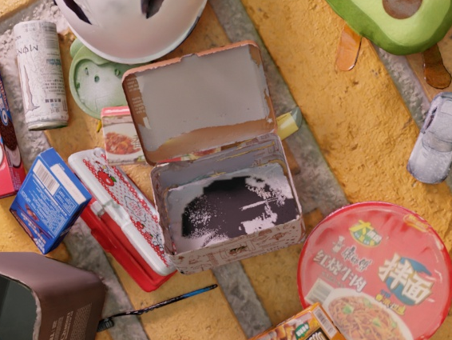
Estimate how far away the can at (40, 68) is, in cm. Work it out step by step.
Edge pixels: (33, 20), (47, 129)
Actual span ≈ 15.1 cm
Span in the image = √((47 − 33)² + (129 − 20)²) = 110 px
Focal length ≈ 730 px
Depth = focal length × actual span / span in the image = 730 × 15.1 / 110 = 100.2 cm
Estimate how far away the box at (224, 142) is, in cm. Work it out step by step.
Edge pixels: (187, 55), (241, 260)
Actual span ≈ 26.7 cm
Span in the image = √((241 − 187)² + (260 − 55)²) = 212 px
Depth = focal length × actual span / span in the image = 730 × 26.7 / 212 = 91.9 cm
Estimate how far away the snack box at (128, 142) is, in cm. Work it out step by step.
Edge pixels: (105, 154), (215, 149)
Actual span ≈ 14.5 cm
Span in the image = √((215 − 105)² + (154 − 149)²) = 110 px
Depth = focal length × actual span / span in the image = 730 × 14.5 / 110 = 96.2 cm
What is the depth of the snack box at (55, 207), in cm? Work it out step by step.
Edge pixels: (51, 148), (43, 253)
Actual span ≈ 14.2 cm
Span in the image = √((51 − 43)² + (253 − 148)²) = 105 px
Depth = focal length × actual span / span in the image = 730 × 14.2 / 105 = 98.7 cm
